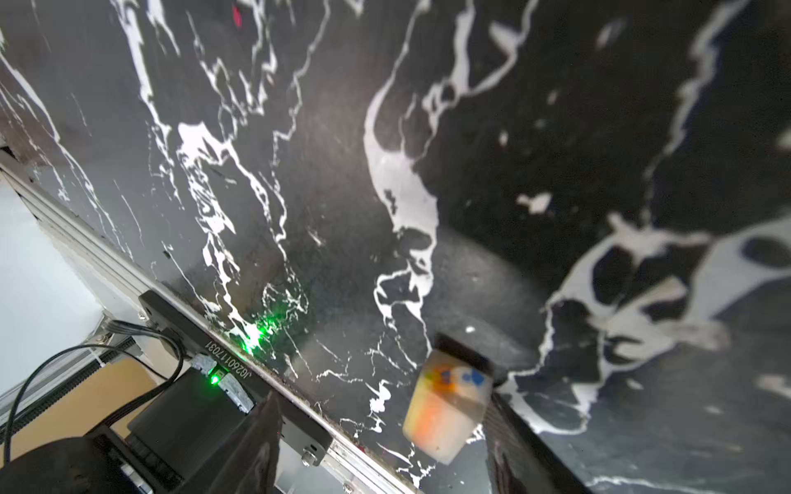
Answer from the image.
The alignment correction needed for the eraser near (x=448, y=406) in the tool frame is 19 millimeters to the right and 8 millimeters up.
The range from the camera to the eraser near (x=448, y=406) is 87 millimeters.
